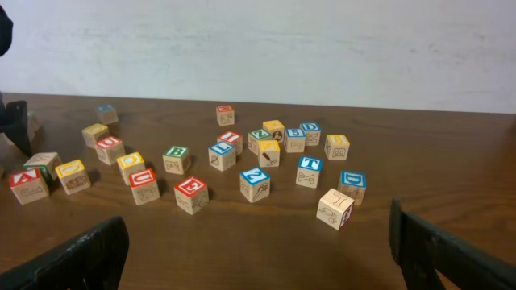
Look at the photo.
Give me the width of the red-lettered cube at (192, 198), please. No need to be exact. 0.04 m
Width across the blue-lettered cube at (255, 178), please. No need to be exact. 0.04 m
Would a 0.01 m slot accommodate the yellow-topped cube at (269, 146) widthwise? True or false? False
